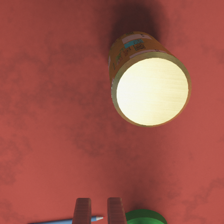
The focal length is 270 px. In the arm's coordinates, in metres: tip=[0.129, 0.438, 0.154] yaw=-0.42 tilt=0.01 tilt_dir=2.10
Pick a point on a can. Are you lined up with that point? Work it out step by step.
Can: at (147, 80)
Spot straight below the gripper: (99, 71)
Gap right in the picture ≈ 0.038 m
Gap up in the picture ≈ 0.027 m (as if seen from straight overhead; perspective puts the point's pixel below the landing spot)
Picture right, in the arm's axes = (cos(yaw), sin(yaw)) = (cos(-0.42), sin(-0.42)) = (0.913, -0.408)
Picture up, in the arm's axes = (-sin(yaw), cos(yaw)) = (0.408, 0.913)
Move = gap right × picture right + gap up × picture up = 0.038 × (0.913, -0.408) + 0.027 × (0.408, 0.913) = (0.046, 0.009) m
Target = tip + move = (0.129, 0.438) + (0.046, 0.009) = (0.175, 0.447) m
Distance to move = √(0.046² + 0.009²) = 0.047 m
Lined up (within 0.02 m)? 0.047 ≥ 0.02, so no
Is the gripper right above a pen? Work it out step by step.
Pen: at (68, 220)
Spot straight below the gripper: (99, 71)
Gap right in the picture ≈ -0.052 m
Gap up in the picture ≈ -0.241 m
Picture right, in the arm's axes = (cos(yaw), sin(yaw)) = (cos(-0.42), sin(-0.42)) = (0.913, -0.408)
Picture up, in the arm's axes = (-sin(yaw), cos(yaw)) = (0.408, 0.913)
Move = gap right × picture right + gap up × picture up = -0.052 × (0.913, -0.408) + (-0.241) × (0.408, 0.913) = (-0.146, -0.199) m
Target = tip + move = (0.129, 0.438) + (-0.146, -0.199) = (-0.017, 0.239) m
Distance to move = √((-0.146)² + (-0.199)²) = 0.247 m
Lined up (within 0.02 m)? 0.247 ≥ 0.02, so no
